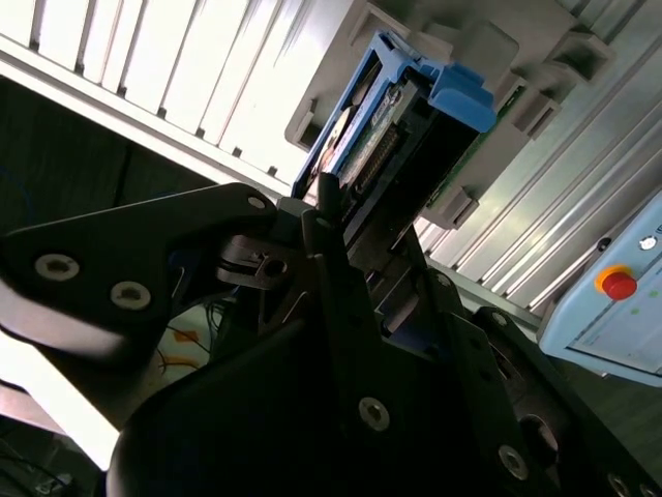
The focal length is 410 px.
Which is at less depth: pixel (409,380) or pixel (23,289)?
pixel (23,289)
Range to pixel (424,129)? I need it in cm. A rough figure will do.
12 cm
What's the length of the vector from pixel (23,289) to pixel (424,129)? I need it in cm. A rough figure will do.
11 cm
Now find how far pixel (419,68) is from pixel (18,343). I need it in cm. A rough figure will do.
13 cm
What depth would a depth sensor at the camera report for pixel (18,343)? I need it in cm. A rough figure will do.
7 cm
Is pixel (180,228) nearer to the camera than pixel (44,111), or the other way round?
pixel (180,228)
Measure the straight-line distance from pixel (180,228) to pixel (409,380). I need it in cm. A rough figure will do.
6 cm
